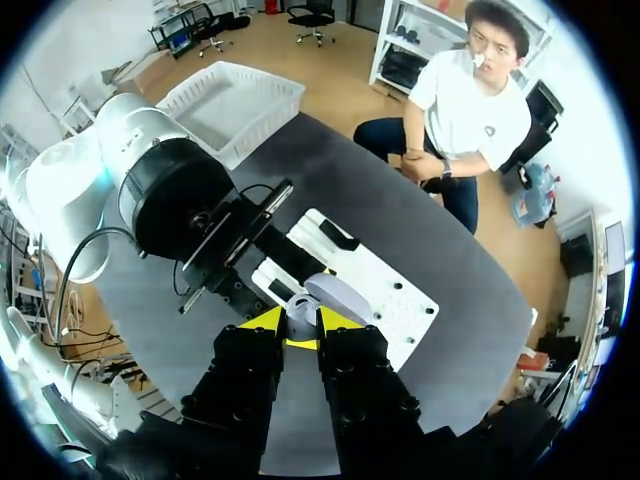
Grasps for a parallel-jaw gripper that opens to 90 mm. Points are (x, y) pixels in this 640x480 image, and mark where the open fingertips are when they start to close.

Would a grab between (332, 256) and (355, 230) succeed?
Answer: Yes

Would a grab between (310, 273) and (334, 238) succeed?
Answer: No

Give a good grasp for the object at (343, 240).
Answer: [[329, 249], [344, 229]]

